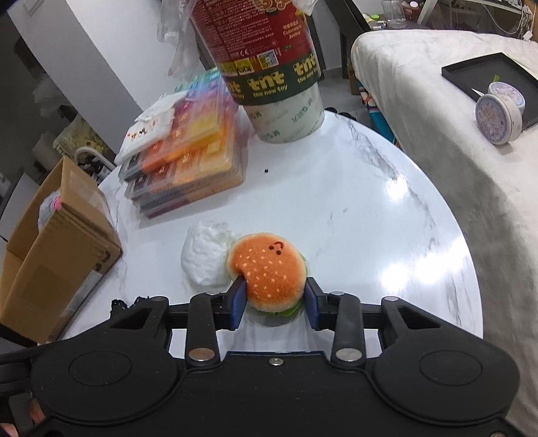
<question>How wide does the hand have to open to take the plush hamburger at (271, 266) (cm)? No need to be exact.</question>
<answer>4 cm.</answer>
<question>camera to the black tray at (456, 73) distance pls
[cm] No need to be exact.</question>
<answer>58 cm.</answer>
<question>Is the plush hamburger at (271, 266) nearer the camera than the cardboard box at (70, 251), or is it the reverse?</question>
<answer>The plush hamburger.</answer>
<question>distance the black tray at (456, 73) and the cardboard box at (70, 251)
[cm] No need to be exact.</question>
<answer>107 cm.</answer>
